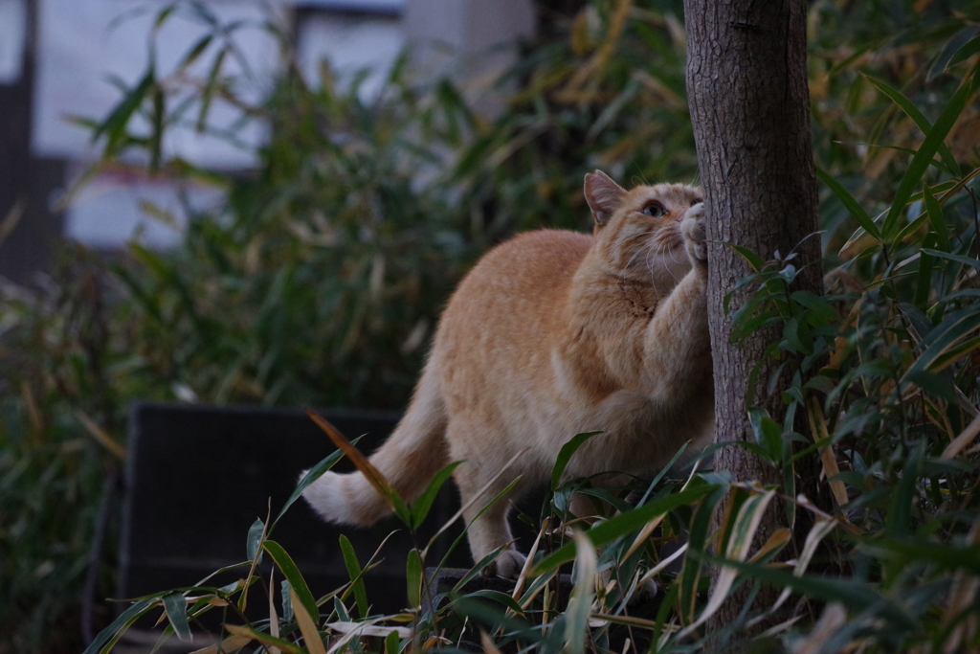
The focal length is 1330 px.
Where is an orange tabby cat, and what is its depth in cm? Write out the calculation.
Location: (556, 365)
Edges: (350, 524), (702, 233)
Size in pixels = √((702 - 350)² + (524 - 233)²) = 457 px
Actual size ≈ 43.0 cm
Distance from the camera = focal length × actual size / size in pixels = 1330 × 43.0 / 457 = 125.1 cm
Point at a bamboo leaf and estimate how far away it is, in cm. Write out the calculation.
Location: (624, 524)
Edges: (530, 573), (717, 486)
Size in pixels = √((717 - 530)² + (573 - 486)²) = 206 px
Actual size ≈ 14.3 cm
Distance from the camera = focal length × actual size / size in pixels = 1330 × 14.3 / 206 = 92.3 cm
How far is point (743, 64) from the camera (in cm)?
96.6
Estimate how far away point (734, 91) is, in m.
0.969
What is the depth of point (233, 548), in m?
1.737
